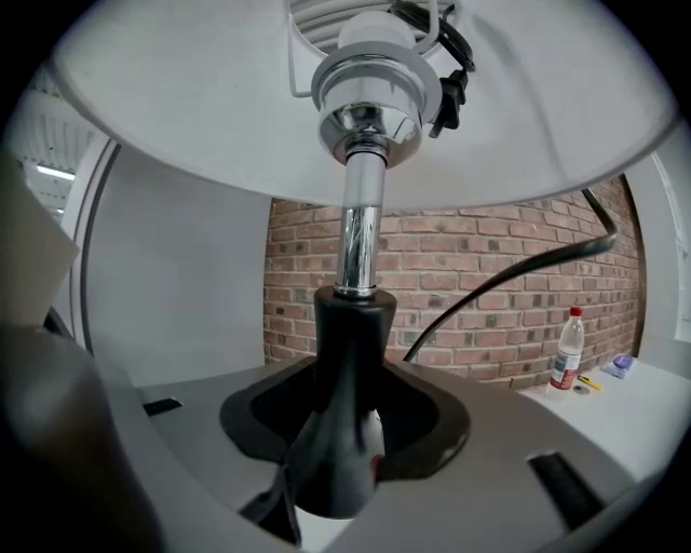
Question: From this vantage point, how far off is the point at (212, 233)? [cm]
Answer: 33.9 centimetres

Question: Find out if the point at (477, 277) is farther than 26 centimetres from the camera
Answer: Yes

Question: How far is the point at (340, 390) from me, looking through this camera? [cm]
Answer: 7.5 centimetres

